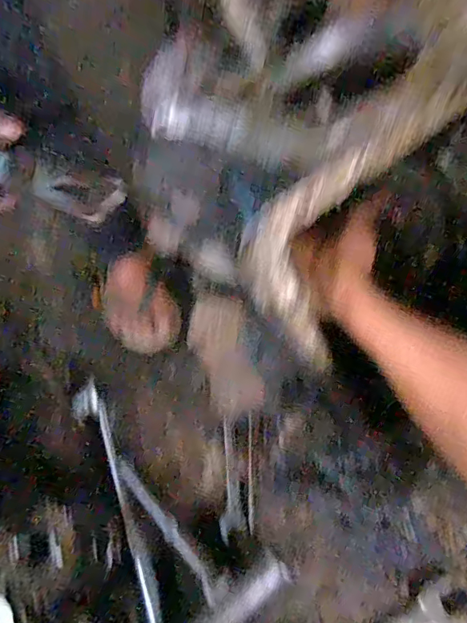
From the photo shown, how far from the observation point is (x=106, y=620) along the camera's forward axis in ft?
1.62

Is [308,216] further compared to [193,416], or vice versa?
[193,416]

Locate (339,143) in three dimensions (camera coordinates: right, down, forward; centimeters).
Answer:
(6.3, -9.2, 29.1)

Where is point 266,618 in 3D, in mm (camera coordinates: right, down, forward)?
(38, 354, 483)

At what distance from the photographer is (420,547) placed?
0.51 meters

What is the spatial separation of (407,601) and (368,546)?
0.07 m

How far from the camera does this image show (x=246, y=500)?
1.891 ft

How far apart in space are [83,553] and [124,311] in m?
0.38

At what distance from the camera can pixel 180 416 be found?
0.65 metres

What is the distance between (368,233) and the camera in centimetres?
39.4

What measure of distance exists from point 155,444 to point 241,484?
0.434 feet

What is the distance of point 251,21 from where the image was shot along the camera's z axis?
17.21 inches

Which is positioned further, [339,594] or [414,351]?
[339,594]

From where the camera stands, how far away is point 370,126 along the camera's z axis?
28.8 centimetres

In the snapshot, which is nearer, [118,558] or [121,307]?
[118,558]

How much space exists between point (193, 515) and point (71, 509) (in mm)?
149

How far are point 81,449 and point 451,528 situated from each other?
0.49m

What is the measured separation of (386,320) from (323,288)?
7.4 cm

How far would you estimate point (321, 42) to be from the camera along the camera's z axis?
392 mm

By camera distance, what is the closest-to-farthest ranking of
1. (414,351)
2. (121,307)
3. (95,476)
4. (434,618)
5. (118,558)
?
(414,351) < (434,618) < (118,558) < (95,476) < (121,307)

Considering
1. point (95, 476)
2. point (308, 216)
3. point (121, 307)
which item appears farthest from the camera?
point (121, 307)

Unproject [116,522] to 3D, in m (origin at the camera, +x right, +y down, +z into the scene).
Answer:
(-0.144, 0.267, 0.559)

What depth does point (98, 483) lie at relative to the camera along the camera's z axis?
593 mm
